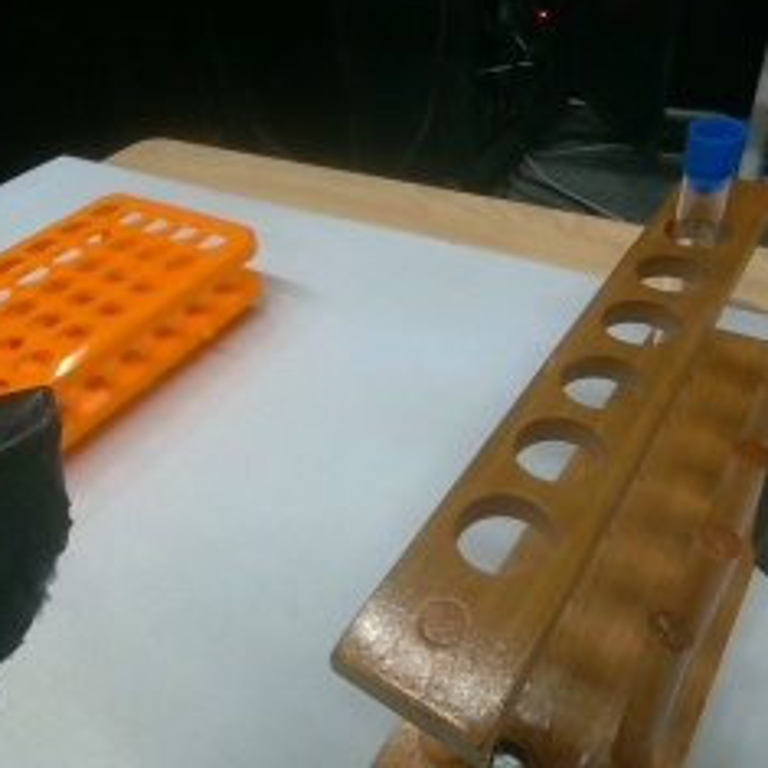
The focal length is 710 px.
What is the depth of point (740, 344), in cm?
30.1
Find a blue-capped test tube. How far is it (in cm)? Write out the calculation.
Position in the image: (714, 145)
Edge pixels: (700, 243), (719, 116)
Span in pixels = √((719 - 700)² + (243 - 116)²) = 128 px
Physical span ≈ 4.1 cm
Depth = focal length · physical span / span in pixels = 710 · 4.1 / 128 = 22.7 cm
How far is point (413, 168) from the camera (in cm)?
168.9
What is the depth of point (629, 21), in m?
1.596
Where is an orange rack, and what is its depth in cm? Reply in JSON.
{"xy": [80, 315], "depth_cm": 33.0}
